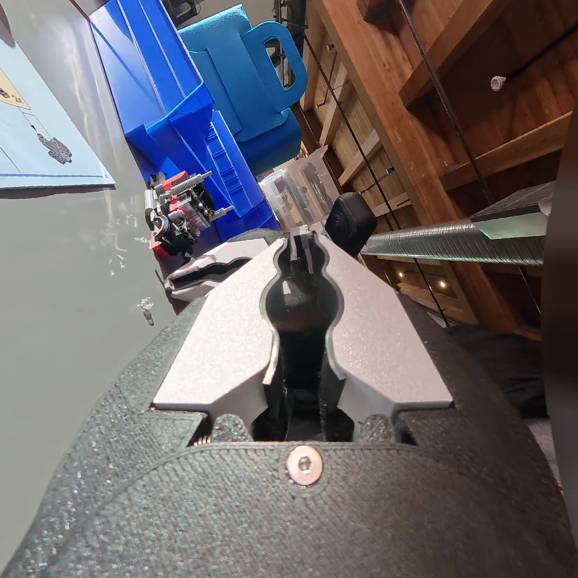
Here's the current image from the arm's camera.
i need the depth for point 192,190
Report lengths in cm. ~25.9 centimeters
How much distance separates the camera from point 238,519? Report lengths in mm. ~47 millimeters
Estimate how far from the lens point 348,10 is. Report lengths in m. ~3.388 meters
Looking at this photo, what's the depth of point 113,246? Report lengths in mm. ~191 millimeters
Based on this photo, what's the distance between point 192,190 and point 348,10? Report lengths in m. ~4.728 meters
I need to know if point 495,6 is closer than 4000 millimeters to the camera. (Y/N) Y
